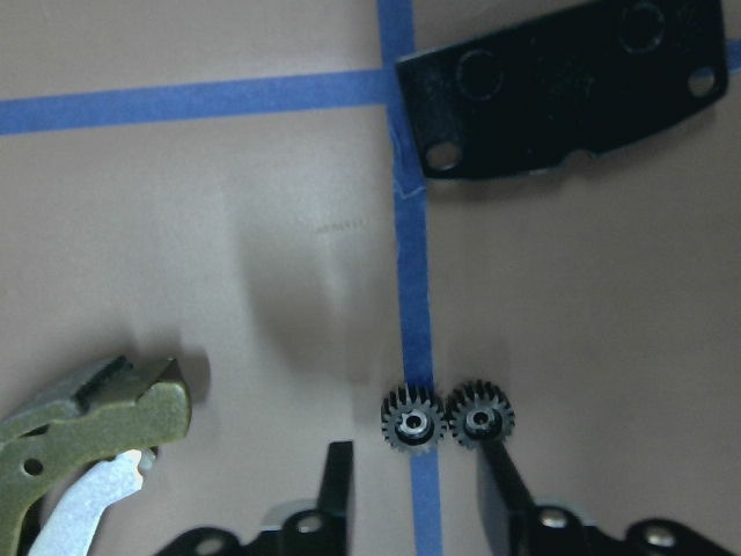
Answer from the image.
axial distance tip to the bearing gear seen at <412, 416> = 0.8 in
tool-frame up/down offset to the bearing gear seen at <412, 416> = up: 0.4 in
